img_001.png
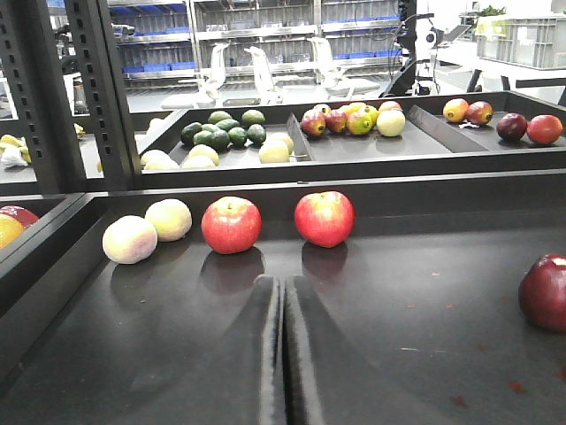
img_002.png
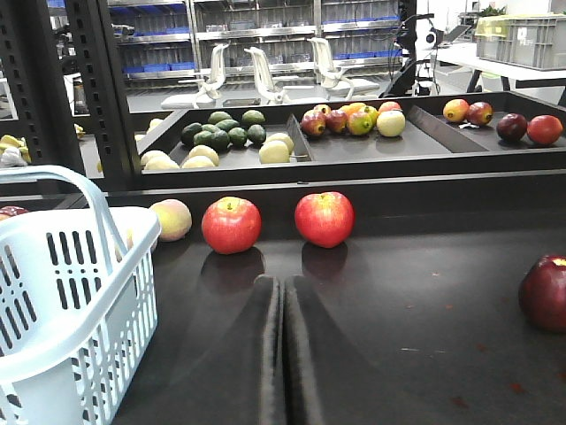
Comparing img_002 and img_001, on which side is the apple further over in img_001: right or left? Right
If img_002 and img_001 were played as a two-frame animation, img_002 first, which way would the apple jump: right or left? Right
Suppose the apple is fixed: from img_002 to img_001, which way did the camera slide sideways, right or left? Left
